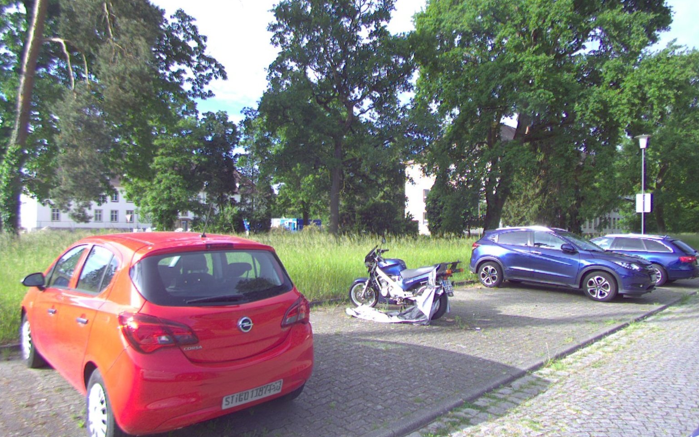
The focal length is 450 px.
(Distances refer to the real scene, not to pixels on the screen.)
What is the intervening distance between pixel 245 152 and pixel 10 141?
3118 cm

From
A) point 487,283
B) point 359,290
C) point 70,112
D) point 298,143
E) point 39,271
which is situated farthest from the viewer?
point 298,143

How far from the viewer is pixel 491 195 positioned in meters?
30.1

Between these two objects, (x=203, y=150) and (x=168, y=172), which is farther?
(x=203, y=150)

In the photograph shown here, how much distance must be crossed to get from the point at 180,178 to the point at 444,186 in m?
27.4

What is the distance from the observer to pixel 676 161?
52.2 meters

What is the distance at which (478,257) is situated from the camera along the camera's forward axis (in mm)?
12316

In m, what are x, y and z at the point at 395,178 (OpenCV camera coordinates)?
(3.47, -2.91, 34.39)

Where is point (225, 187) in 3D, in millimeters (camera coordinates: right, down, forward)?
(-14128, -3332, 50601)

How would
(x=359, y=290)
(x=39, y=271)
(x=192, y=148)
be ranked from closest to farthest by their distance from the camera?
(x=39, y=271) → (x=359, y=290) → (x=192, y=148)

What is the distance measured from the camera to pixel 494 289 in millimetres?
11321

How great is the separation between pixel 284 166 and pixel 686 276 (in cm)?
2154

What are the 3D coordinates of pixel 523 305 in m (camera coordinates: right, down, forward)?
(3.51, 1.68, 9.20)

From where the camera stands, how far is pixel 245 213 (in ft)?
161

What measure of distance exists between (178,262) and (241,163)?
53602 millimetres

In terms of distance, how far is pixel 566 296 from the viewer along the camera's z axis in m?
10.4

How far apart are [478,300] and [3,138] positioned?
79.2ft

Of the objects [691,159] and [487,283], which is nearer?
[487,283]

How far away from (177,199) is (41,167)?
22667 mm

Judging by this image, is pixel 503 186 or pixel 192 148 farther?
pixel 192 148

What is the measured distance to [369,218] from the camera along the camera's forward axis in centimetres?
3804

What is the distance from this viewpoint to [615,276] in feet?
32.9

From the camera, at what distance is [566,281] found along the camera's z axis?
35.2 ft
